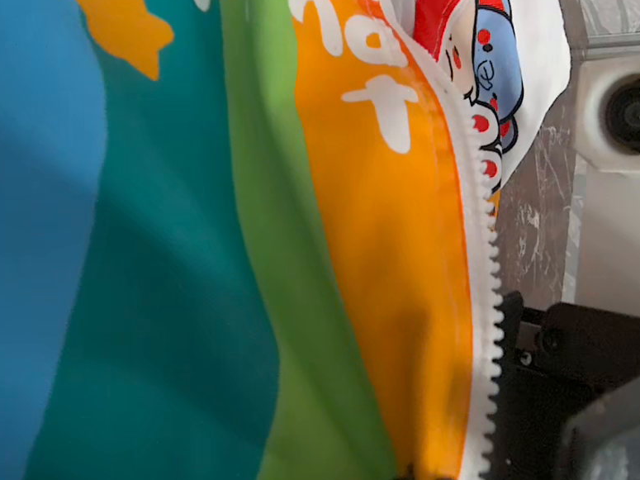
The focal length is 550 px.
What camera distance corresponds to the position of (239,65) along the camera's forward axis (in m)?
0.137

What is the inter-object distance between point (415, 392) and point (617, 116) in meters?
0.098

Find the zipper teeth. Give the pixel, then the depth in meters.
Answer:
[484, 316], 0.119 meters

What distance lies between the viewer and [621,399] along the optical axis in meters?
0.088

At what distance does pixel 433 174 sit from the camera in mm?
125

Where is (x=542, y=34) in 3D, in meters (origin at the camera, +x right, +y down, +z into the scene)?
(0.166, -0.143, 0.383)

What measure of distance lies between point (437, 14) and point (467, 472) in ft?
0.835

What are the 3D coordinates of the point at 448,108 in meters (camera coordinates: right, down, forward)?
(0.032, -0.030, 0.132)

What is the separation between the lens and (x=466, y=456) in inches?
4.30

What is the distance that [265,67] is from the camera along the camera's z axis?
0.134 meters

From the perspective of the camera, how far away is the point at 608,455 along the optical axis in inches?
3.08

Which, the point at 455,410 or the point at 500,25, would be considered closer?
the point at 455,410

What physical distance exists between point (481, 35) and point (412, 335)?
0.298 m

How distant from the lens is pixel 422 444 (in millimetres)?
106

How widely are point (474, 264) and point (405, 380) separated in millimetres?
28

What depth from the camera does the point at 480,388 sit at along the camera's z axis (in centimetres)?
11.5
